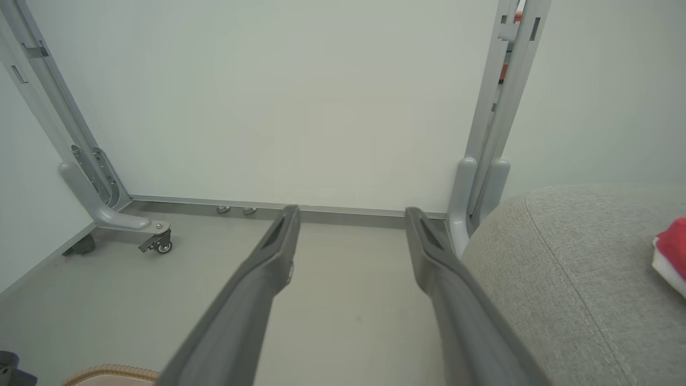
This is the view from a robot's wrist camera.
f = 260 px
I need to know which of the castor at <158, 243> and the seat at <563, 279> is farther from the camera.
The castor.
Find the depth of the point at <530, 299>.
8.3 in.
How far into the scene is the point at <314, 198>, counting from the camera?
25.9 in.
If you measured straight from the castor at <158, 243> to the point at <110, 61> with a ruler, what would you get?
16.5 in.
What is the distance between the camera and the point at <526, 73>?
17.5 in.
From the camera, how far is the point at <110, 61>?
21.0 in.
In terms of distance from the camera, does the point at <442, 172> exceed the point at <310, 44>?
Yes.
